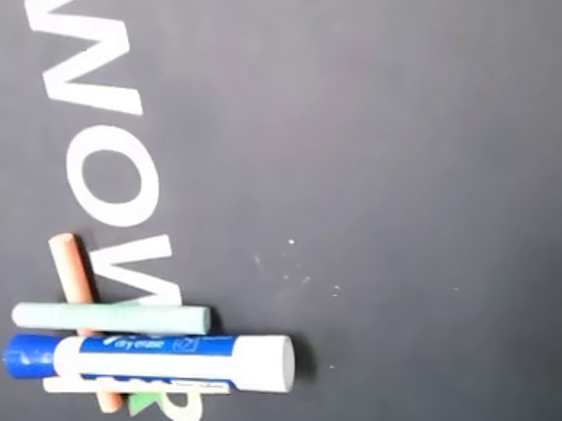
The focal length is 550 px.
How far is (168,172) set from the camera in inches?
7.37

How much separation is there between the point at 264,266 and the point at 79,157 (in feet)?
0.26

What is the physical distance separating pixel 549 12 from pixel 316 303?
0.10m

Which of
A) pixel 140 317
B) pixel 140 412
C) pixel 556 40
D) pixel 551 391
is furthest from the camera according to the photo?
pixel 140 412

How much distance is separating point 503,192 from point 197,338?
0.359ft

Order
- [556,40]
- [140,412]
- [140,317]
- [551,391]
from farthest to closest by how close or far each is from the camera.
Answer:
[140,412]
[140,317]
[551,391]
[556,40]

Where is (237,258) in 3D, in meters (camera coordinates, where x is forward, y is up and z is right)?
(0.191, -0.017, -0.015)

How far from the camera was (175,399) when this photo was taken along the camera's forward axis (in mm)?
227

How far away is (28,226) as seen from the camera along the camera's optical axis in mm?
219

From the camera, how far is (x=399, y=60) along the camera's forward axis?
0.498ft

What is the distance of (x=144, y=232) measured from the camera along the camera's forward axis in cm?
20.0

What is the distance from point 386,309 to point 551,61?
8.3 centimetres

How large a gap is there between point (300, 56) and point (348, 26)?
0.60 inches

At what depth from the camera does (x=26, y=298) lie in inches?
9.28

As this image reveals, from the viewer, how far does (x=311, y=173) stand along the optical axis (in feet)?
0.56

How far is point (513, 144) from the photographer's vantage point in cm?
15.2

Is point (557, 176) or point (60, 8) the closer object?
point (557, 176)

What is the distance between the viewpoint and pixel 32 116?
19.7cm

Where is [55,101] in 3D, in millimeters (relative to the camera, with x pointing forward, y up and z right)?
(192, 39, -81)

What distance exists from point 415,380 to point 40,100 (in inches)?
6.34

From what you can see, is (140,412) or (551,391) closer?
(551,391)

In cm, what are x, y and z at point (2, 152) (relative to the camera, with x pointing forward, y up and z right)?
(20.9, 2.3, -11.0)

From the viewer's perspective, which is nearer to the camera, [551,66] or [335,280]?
[551,66]
